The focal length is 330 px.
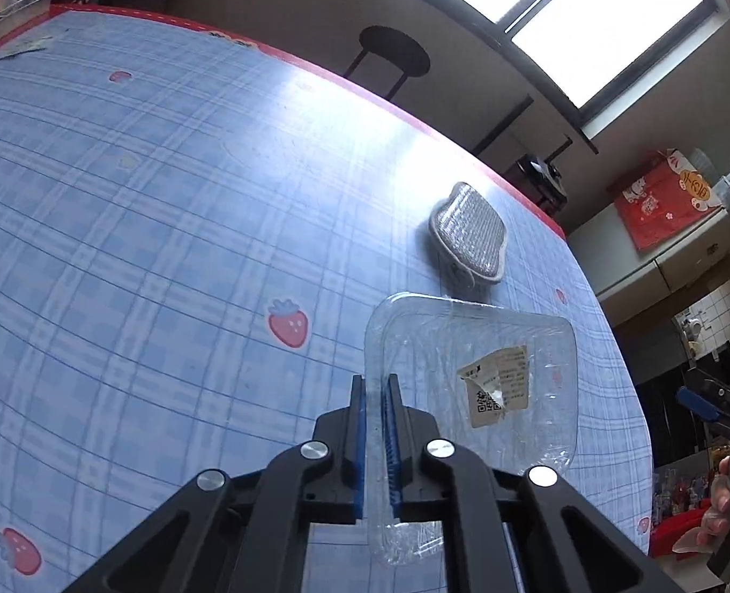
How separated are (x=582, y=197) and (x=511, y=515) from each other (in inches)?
79.38

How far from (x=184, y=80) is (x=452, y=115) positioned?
1.229m

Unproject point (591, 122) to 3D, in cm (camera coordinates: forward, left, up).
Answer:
(123.2, -115.6, 90.9)

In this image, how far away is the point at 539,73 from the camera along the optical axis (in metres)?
1.085

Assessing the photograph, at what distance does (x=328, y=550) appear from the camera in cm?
13.0

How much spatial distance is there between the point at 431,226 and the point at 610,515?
0.420m

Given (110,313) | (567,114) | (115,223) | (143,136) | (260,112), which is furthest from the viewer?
(567,114)

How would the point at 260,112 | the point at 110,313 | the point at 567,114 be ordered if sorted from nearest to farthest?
1. the point at 110,313
2. the point at 260,112
3. the point at 567,114

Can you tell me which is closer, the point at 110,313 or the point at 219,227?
the point at 110,313

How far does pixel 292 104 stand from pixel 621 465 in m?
0.612

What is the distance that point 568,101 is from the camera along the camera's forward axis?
119.9 cm

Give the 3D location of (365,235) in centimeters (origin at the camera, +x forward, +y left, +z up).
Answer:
(25.9, -0.1, 4.8)

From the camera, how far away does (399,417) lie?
9.1 cm

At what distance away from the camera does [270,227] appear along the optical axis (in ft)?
0.701

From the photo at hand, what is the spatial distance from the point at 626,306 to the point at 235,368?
1.956 m

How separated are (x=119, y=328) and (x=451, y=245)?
261mm

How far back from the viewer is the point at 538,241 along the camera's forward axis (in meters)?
0.475

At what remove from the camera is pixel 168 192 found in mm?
183

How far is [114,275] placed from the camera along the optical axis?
0.142 metres

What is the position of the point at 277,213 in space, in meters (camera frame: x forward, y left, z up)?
(0.223, 0.062, 0.059)

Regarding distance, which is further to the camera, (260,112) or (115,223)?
(260,112)

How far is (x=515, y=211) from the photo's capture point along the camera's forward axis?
0.483 metres

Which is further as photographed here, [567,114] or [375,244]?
[567,114]
